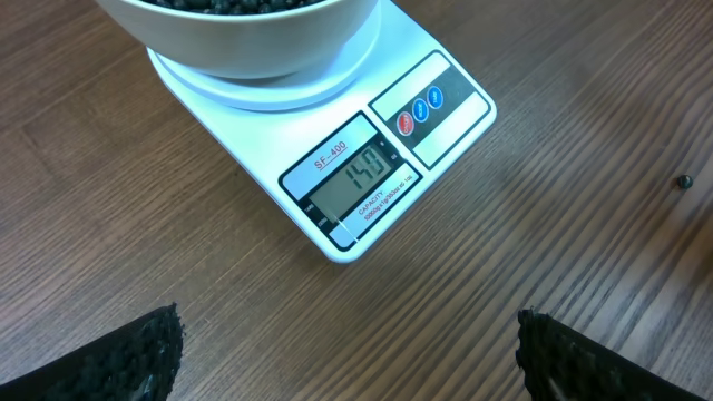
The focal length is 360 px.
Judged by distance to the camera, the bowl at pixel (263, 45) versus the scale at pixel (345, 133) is closer.
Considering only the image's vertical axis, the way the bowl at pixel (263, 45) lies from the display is up.
